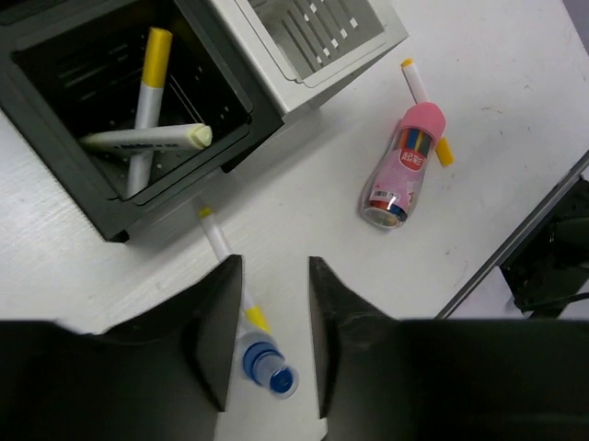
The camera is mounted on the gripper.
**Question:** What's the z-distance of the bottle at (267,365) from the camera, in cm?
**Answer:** 19.5 cm

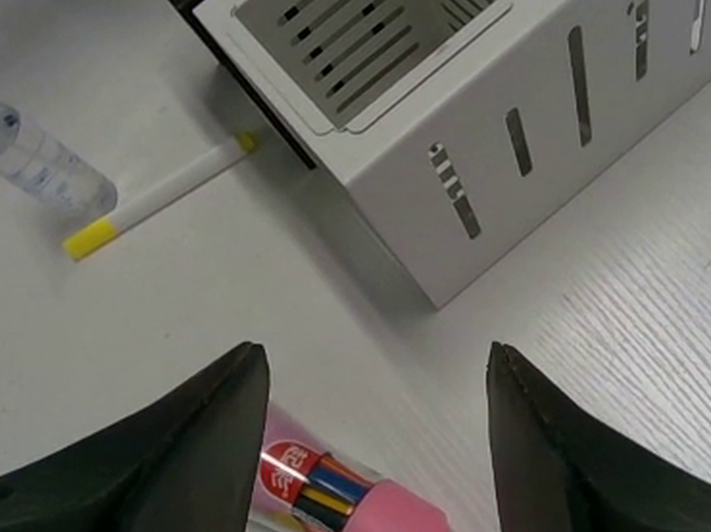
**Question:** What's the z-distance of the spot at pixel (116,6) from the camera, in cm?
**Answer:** 51.1 cm

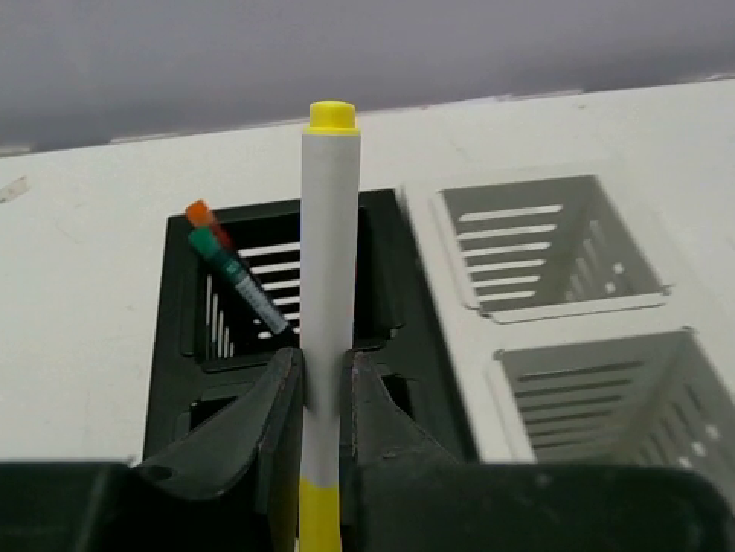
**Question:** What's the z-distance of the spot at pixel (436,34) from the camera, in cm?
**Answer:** 55.0 cm

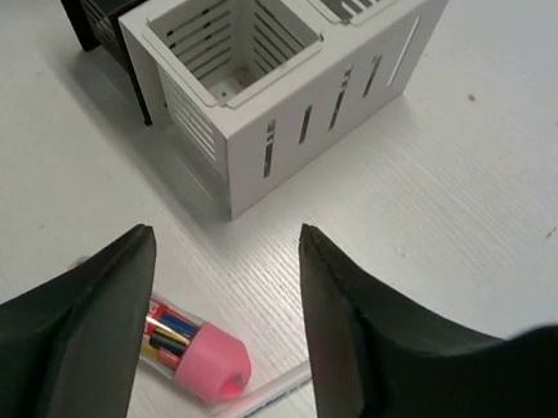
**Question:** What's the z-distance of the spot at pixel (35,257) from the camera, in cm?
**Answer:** 36.5 cm

